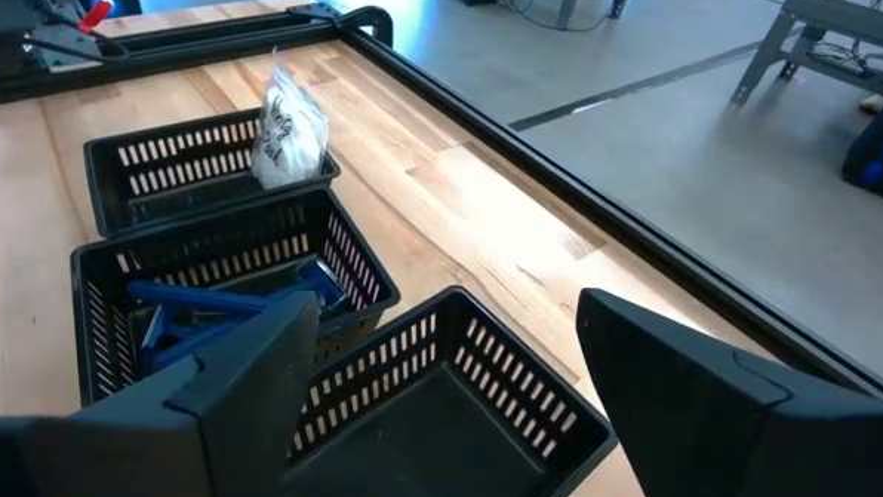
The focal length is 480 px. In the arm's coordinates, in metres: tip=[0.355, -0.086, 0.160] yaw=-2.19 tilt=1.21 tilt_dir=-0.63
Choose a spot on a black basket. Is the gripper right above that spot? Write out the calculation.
Black basket: at (169, 171)
Where the gripper would land: below the picture
Error right in the picture ~ -0.201 m
Error up in the picture ~ 0.249 m
Picture right, in the arm's axes = (cos(yaw), sin(yaw)) = (cos(-2.19), sin(-2.19)) = (-0.580, -0.814)
Picture up, in the arm's axes = (-sin(yaw), cos(yaw)) = (0.814, -0.580)
Move = error right * picture right + error up * picture up = -0.201 * (-0.580, -0.814) + 0.249 * (0.814, -0.580) = (0.319, 0.019) m
Goal = tip + move = (0.355, -0.086) + (0.319, 0.019) = (0.674, -0.067) m
Distance to move = sqrt(0.319**2 + 0.019**2) = 0.320 m
Lined up (within 0.02 m)? 0.320 >= 0.02, so no
